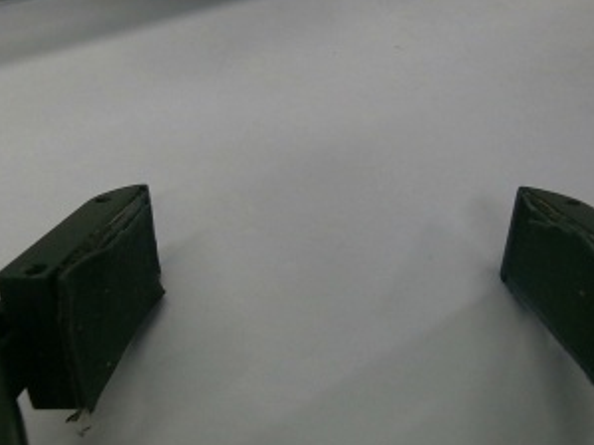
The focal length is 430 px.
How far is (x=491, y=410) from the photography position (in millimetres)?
88

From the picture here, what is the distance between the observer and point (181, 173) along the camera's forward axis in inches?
4.73

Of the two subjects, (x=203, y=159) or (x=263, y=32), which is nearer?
(x=203, y=159)

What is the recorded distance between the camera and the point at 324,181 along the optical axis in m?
0.119

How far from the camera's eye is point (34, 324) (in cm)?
6.1

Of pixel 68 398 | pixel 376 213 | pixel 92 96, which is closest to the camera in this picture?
pixel 68 398

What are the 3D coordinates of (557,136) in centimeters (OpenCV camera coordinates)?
(8.0, -2.7, 13.0)

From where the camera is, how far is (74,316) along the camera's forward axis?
0.207 ft

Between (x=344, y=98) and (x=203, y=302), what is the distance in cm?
7.9

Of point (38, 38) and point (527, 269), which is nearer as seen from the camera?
point (527, 269)

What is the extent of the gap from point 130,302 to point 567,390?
0.091m

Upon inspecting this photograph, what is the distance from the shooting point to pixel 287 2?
167mm

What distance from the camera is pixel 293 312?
0.323ft

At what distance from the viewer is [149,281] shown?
9.1 centimetres

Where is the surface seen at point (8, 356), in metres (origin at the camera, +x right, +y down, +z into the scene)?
(-0.041, 0.019, 0.061)

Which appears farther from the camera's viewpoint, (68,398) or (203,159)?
(203,159)

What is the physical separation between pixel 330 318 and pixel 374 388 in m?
0.017

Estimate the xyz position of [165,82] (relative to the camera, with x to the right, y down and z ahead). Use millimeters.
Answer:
(-43, -46, 141)

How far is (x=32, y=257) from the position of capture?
64 millimetres

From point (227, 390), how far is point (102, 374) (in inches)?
1.09

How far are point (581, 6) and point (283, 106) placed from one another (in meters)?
0.133

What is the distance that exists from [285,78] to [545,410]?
0.381 ft

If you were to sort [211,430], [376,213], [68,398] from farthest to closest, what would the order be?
[376,213] > [211,430] > [68,398]
